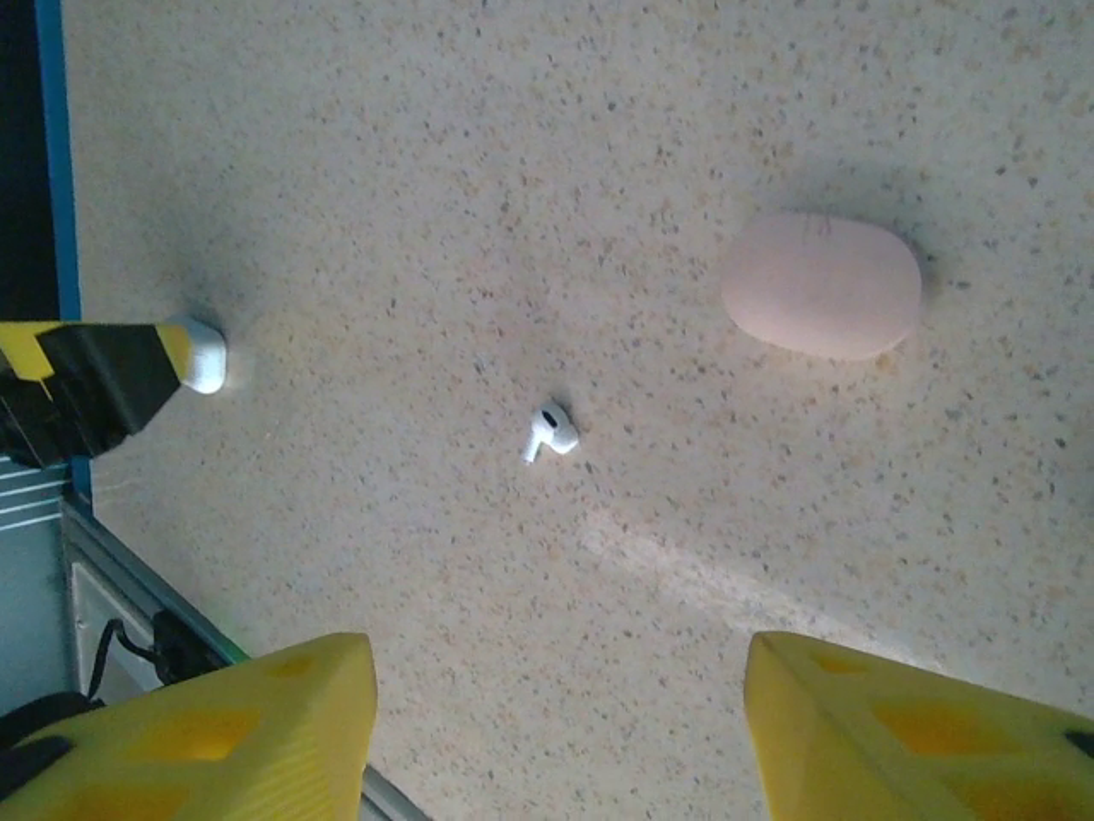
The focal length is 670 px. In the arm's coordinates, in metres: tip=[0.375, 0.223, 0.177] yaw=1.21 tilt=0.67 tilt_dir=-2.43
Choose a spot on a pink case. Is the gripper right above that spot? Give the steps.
Pink case: at (823, 284)
Spot straight below the gripper: (838, 455)
Gap right in the picture: about -0.001 m
Gap up in the picture: about 0.055 m
Picture right, in the arm's axes = (cos(yaw), sin(yaw)) = (cos(1.21), sin(1.21)) = (0.353, 0.936)
Picture up, in the arm's axes = (-sin(yaw), cos(yaw)) = (-0.936, 0.353)
Move = gap right * picture right + gap up * picture up = -0.001 * (0.353, 0.936) + 0.055 * (-0.936, 0.353) = (-0.052, 0.018) m
Goal = tip + move = (0.375, 0.223) + (-0.052, 0.018) = (0.323, 0.241) m
Length of the move = sqrt((-0.052)^2 + 0.018^2) = 0.055 m
Lined up (within 0.02 m)? 0.055 >= 0.02, so no
